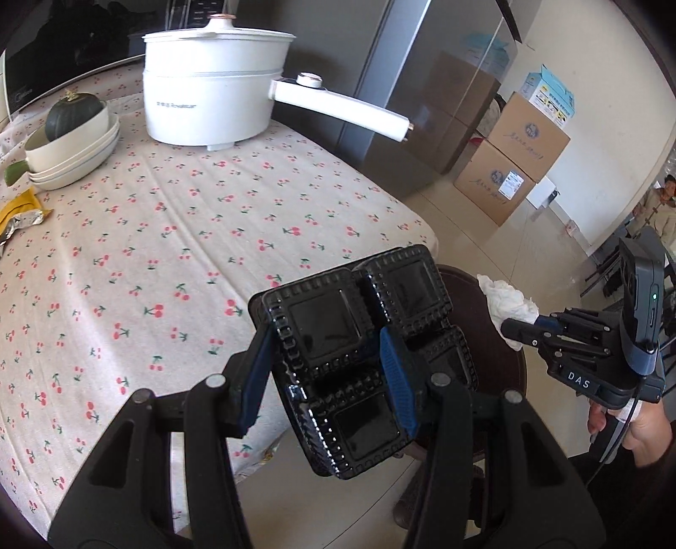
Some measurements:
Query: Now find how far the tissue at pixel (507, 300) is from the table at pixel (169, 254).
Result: 302 mm
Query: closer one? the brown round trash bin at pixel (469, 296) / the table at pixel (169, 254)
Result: the table
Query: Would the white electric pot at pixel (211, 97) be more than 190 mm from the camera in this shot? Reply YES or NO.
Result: YES
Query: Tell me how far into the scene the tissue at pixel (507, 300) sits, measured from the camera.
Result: 184 mm
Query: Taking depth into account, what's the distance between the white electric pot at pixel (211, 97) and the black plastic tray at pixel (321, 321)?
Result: 308 mm
